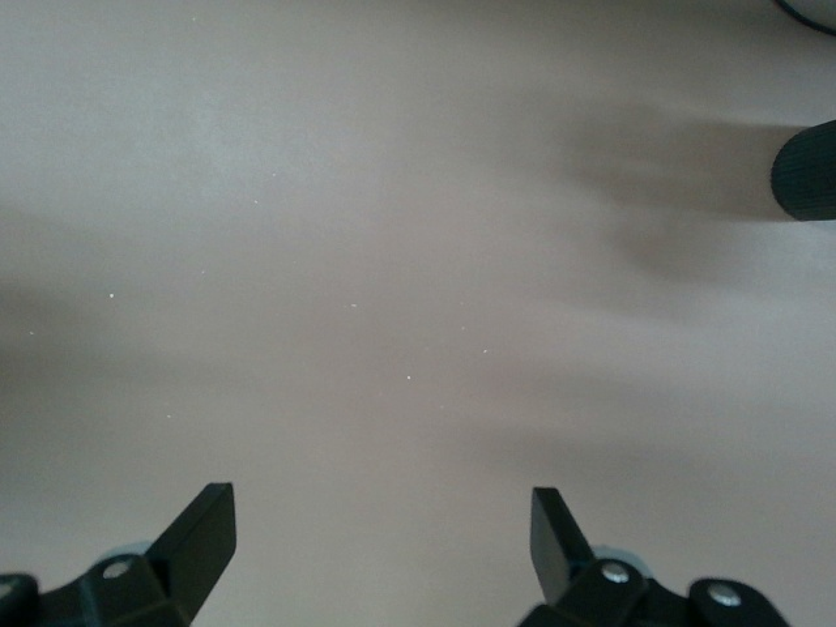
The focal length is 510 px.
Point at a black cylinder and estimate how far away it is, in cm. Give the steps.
Pixel: (805, 162)
Edges: (803, 131), (803, 220)
Apparent span = 220 − 131 = 89 px
Real span ≈ 8.5 cm
Distance from the camera = focal length × real span / apparent span = 510 × 8.5 / 89 = 48.7 cm
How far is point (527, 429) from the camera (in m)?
0.562
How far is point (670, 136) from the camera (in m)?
0.513
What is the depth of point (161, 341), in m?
0.553
